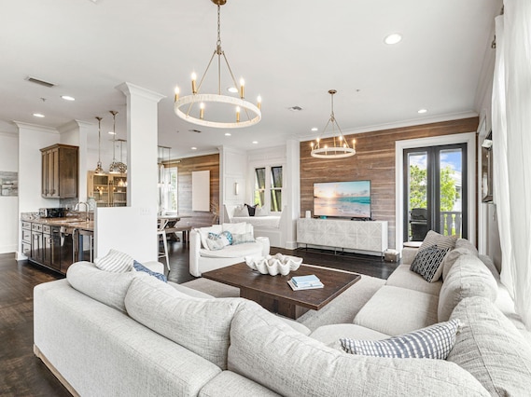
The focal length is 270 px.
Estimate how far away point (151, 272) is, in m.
2.19
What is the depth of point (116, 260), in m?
2.05
